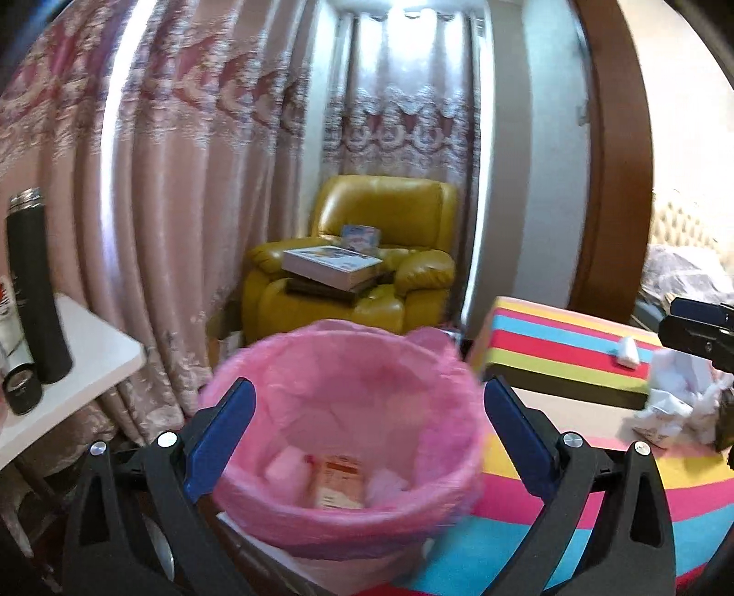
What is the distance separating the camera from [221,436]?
7.8 centimetres

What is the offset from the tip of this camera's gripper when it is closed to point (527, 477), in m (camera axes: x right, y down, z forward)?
(0.050, 0.021, -0.064)

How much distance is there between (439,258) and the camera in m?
1.161

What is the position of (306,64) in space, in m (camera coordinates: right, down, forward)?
(-0.346, -1.309, 1.117)

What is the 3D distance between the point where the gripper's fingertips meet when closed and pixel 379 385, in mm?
195

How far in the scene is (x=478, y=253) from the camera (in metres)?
1.586

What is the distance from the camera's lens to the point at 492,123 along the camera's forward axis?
1250 mm

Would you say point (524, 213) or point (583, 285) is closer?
point (583, 285)

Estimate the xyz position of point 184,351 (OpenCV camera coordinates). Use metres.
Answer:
(-0.657, 0.174, 0.838)

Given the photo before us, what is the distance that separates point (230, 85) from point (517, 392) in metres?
1.354

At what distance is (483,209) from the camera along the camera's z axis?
4.950ft

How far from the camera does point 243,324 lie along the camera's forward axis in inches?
45.76

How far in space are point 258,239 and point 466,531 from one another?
4.692ft

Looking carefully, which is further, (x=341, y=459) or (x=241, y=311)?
(x=241, y=311)

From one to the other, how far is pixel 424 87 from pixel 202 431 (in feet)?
6.619

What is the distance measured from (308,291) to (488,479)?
0.941 metres

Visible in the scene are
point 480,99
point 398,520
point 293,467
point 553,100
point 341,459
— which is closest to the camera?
point 398,520

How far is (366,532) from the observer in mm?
114

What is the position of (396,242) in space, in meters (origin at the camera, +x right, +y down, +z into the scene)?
(0.143, -0.325, 1.505)

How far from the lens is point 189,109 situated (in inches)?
25.88

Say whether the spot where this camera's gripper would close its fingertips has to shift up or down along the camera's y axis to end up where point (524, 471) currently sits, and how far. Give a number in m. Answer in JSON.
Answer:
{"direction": "down", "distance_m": 0.020}

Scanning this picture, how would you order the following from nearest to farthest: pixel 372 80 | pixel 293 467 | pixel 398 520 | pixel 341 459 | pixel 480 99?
pixel 398 520, pixel 293 467, pixel 341 459, pixel 480 99, pixel 372 80

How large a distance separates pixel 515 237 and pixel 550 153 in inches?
21.83

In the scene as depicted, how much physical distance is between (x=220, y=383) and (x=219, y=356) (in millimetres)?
990

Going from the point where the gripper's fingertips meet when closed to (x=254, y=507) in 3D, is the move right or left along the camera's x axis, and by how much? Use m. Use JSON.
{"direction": "left", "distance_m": 0.064}

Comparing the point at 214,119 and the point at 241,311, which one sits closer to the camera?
the point at 214,119

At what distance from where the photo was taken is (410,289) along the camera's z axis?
1016 mm
